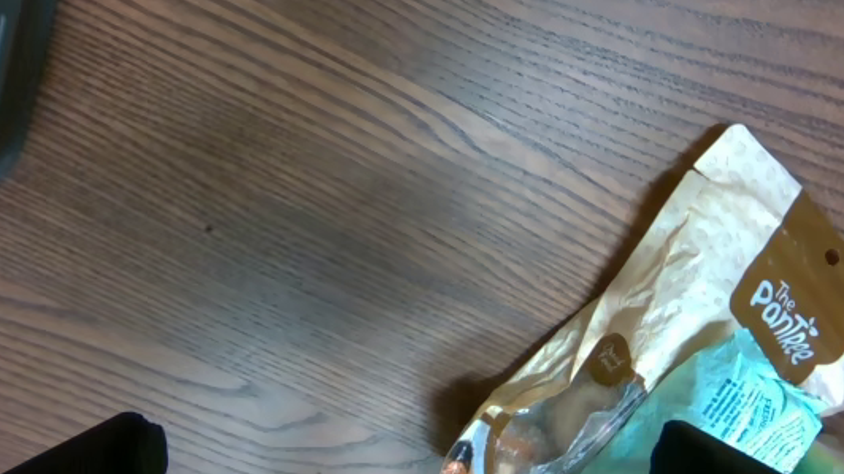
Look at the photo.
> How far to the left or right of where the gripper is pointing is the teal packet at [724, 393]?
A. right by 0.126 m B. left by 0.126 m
A
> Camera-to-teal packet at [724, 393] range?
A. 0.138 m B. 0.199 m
B
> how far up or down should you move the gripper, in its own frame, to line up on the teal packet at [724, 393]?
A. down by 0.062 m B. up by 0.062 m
A
